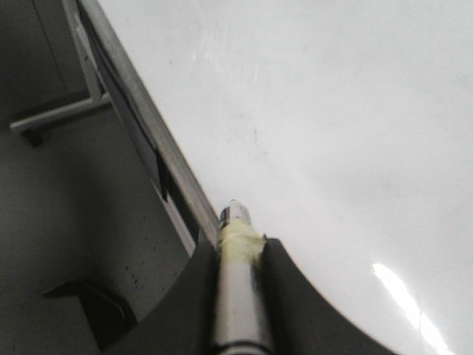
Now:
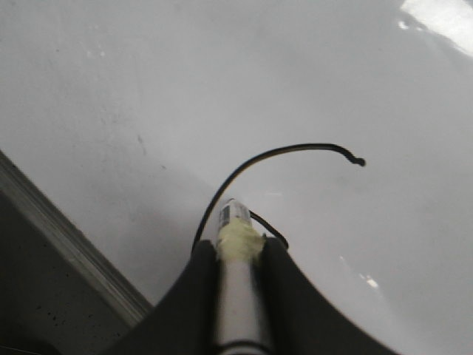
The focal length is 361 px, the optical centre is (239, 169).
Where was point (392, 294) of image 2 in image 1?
[408, 276]
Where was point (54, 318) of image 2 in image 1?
[136, 279]
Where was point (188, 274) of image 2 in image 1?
on the gripper
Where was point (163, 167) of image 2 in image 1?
[265, 152]
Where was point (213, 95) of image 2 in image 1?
[311, 110]
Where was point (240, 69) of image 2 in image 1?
[334, 96]
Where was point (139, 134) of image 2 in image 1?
[255, 128]
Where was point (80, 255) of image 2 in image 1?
[197, 199]
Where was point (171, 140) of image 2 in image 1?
[275, 136]
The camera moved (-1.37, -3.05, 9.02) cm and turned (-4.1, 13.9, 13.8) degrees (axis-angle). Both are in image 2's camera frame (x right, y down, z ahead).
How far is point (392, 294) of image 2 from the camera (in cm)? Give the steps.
Match in image 1: (408, 276)
Lens distortion: small
Without the rotation = (408, 276) rotated by (4.1, -13.9, -13.8) degrees = (325, 212)
Parallax in y = 212 − 294 = -82 px
Pixels from centre = 212 − 169 = 43 px
Depth = (focal length × move down − pixels from centre × move ahead) / parallax = (361 × (-3.05) − 43 × 9.02) / (-82) = (-1101.05 − 387.86) / (-82) = -1488.91 / (-82) = 18.2 cm
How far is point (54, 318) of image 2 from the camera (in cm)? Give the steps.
Match in image 1: (136, 279)
Lens distortion: small
Without the rotation = (136, 279) rotated by (4.1, -13.9, -13.8) degrees = (67, 294)
Parallax in y = 294 − 318 = -24 px
Pixels from centre = 294 − 169 = 125 px
Depth = (focal length × move down − pixels from centre × move ahead) / parallax = (361 × (-3.05) − 125 × 9.02) / (-24) = (-1101.05 − 1127.5) / (-24) = -2228.55 / (-24) = 92.9 cm
